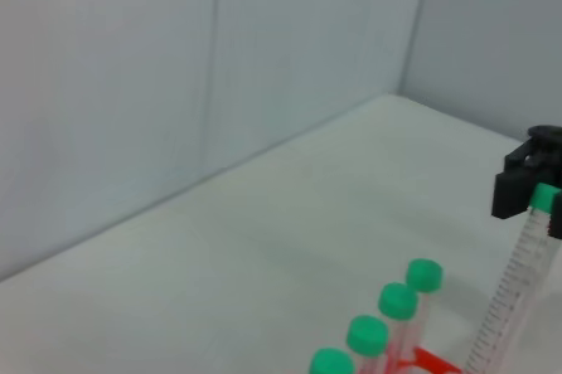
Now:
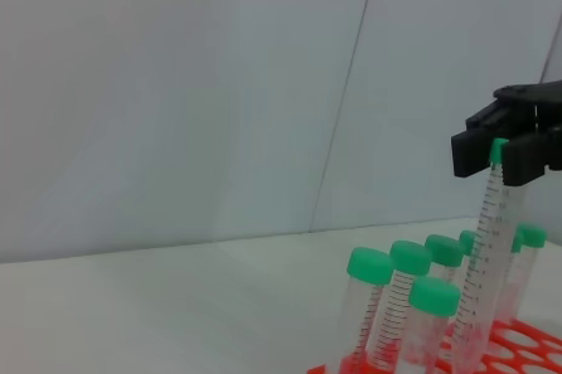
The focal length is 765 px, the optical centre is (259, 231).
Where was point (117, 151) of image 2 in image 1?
out of view
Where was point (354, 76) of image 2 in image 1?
[225, 13]
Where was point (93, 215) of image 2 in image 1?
out of view
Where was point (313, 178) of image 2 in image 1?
[195, 132]
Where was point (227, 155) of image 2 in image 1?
[90, 149]
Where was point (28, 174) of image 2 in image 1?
out of view
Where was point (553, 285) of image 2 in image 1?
[459, 197]
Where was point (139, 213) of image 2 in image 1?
[0, 244]
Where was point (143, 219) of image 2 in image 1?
[6, 248]
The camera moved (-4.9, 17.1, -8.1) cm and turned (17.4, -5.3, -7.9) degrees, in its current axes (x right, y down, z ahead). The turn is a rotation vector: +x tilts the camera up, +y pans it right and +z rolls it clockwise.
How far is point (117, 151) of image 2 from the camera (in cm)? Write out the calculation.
Match in image 1: out of view, so can't triangulate
Depth by eye ≈ 59.4 cm
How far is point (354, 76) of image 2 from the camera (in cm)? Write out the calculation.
Match in image 1: (225, 13)
Lens distortion: small
Without the rotation = (225, 13) rotated by (-17.4, 5.3, 7.9) degrees = (310, 253)
Parallax in y = 253 - 76 = 177 px
Pixels from centre = 253 - 231 = 22 px
Depth = (focal length · move down - pixels from centre · move ahead) / parallax = (765 · 17.1 - 22 · (-8.1)) / 177 = (13081.5 - (-178.2)) / 177 = 13259.7 / 177 = 74.9 cm
